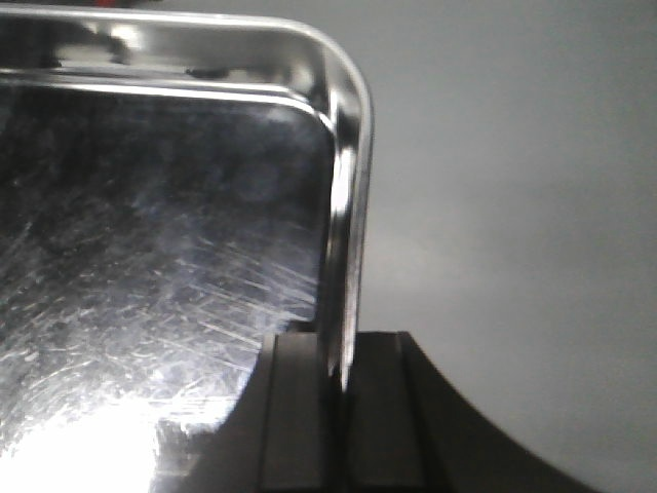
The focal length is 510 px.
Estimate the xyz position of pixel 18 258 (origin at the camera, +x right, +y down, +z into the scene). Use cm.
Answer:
(-10.4, 1.0, 17.1)

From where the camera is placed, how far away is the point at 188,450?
0.149 metres

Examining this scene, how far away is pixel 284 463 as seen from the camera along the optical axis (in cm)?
7.3

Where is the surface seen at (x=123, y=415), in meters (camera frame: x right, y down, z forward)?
(-0.062, 0.056, 0.153)

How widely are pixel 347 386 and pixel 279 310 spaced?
2.81 inches

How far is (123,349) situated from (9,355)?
0.118 feet

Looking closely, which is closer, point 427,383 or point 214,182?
point 427,383

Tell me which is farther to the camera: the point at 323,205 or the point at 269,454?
the point at 323,205

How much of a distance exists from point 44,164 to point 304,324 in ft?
0.359

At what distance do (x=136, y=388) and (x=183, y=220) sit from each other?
5.6cm

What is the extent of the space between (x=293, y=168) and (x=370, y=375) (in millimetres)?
99

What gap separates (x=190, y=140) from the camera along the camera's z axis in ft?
0.598

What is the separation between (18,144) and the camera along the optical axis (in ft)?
0.603

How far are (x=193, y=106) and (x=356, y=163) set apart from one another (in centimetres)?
7.0

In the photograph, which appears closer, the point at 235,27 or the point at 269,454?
the point at 269,454

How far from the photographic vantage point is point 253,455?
7.2 cm

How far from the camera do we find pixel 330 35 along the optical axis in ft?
4.031

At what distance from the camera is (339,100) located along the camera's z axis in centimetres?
16.8

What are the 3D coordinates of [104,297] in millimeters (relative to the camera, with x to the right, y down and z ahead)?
(-73, 22, 166)

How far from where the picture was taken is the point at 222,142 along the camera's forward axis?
182 millimetres

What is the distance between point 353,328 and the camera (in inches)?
4.42
